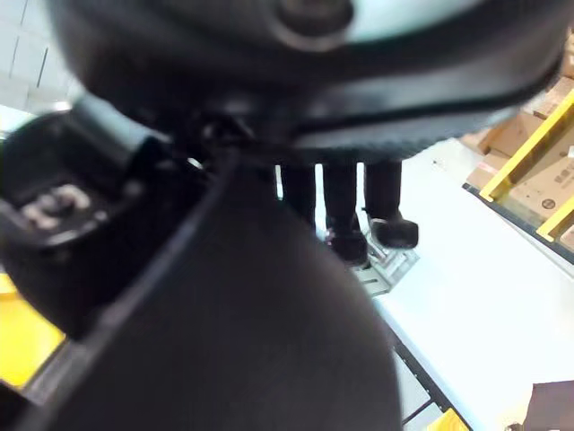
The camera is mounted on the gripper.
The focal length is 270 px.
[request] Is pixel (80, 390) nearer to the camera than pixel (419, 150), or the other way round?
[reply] Checking pixel (419, 150) against pixel (80, 390), the one with less depth is pixel (80, 390).
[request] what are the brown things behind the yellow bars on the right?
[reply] they look like cardboard boxes.
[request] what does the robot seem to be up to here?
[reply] handling a small metallic part
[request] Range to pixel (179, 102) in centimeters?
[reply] The distance between the lens and pixel (179, 102) is 5.1 cm.
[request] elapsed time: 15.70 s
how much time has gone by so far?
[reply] 15.70 s
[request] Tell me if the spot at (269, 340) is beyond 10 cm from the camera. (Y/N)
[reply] N
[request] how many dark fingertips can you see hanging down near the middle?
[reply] there are three of them.
